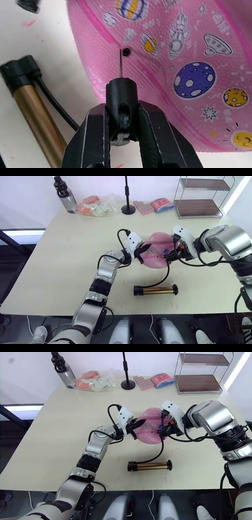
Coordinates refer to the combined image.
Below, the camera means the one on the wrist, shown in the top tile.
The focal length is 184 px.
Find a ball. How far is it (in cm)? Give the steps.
Location: (196, 70)
Edges: (174, 89), (213, 70)
Apparent span = √((213 − 174)² + (89 − 70)²) = 43 px
Physical span ≈ 2.5 cm
Distance = focal length × physical span / apparent span = 184 × 2.5 / 43 = 10.7 cm
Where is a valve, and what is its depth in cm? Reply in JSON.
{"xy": [126, 51], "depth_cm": 12.9}
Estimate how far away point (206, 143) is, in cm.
11.1
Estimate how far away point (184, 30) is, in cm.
11.2
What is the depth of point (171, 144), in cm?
6.5
